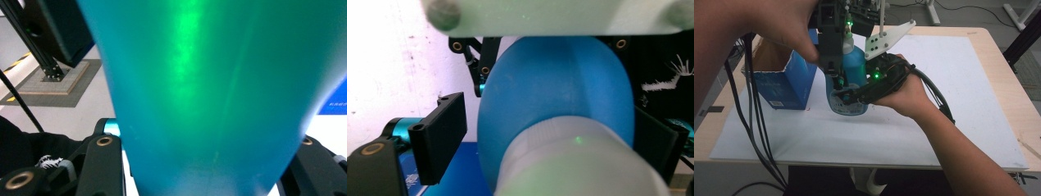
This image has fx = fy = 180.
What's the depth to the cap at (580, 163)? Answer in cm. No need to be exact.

Approx. 5 cm

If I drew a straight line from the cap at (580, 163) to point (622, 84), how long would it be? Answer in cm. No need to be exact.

Approx. 4 cm

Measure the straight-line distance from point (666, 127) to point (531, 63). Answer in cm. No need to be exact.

Approx. 6 cm

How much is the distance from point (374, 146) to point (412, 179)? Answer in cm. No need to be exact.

Approx. 21 cm

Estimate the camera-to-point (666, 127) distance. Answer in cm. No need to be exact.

Approx. 7 cm

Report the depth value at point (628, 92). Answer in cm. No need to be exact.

Approx. 7 cm

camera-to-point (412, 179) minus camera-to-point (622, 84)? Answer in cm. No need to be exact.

Approx. 16 cm

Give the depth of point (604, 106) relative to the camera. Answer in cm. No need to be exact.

Approx. 7 cm

